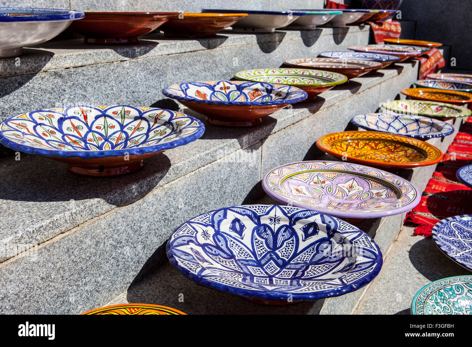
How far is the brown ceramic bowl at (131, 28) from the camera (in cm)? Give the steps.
Endpoints: (69, 28), (180, 13)
Real size: about 39.6 cm
Size in pixels = sqrt((180 - 69)^2 + (28 - 13)^2) = 112 px
Focal length: about 420 px
Depth = focal length * real size / size in pixels = 420 * 39.6 / 112 = 148.5 cm
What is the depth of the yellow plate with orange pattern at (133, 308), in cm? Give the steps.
Endpoints: (82, 313), (185, 313)
Real size: about 21.7 cm
Size in pixels = 185 - 82 = 103 px
Depth = focal length * real size / size in pixels = 420 * 21.7 / 103 = 88.5 cm
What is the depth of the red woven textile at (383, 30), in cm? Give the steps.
Endpoints: (367, 23), (400, 23)
Real size: about 34.3 cm
Size in pixels = 400 - 367 = 33 px
Depth = focal length * real size / size in pixels = 420 * 34.3 / 33 = 436.5 cm
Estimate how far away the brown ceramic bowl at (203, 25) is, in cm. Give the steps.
Endpoints: (159, 29), (247, 14)
Real size: about 39.4 cm
Size in pixels = sqrt((247 - 159)^2 + (29 - 14)^2) = 89 px
Depth = focal length * real size / size in pixels = 420 * 39.4 / 89 = 185.9 cm
